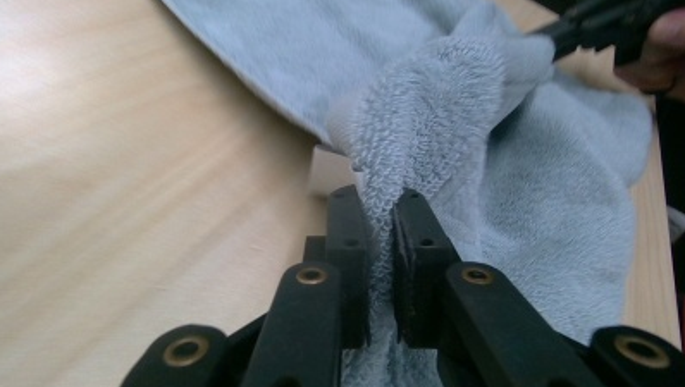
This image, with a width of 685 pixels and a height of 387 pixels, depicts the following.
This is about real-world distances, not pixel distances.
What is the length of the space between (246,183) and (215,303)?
54mm

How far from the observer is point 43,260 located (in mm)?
116

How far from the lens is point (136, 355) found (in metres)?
0.109

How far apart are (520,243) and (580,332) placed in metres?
0.046

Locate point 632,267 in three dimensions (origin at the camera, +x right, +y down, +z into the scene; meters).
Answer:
(0.157, 0.040, 0.203)

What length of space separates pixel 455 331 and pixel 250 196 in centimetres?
10.6

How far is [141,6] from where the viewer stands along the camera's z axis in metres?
0.210

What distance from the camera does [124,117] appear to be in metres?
0.159

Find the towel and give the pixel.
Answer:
(455,98)

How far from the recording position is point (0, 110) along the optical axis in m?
0.142

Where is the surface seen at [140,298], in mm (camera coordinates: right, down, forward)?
(-65, 34, 118)

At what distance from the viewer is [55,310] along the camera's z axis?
10.9 cm

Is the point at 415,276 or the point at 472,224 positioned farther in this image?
the point at 472,224

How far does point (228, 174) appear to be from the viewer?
159 mm

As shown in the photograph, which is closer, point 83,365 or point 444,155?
point 83,365

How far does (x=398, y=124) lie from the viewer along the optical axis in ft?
0.380

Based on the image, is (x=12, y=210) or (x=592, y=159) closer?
(x=12, y=210)

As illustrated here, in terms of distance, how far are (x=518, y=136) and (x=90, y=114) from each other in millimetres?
212
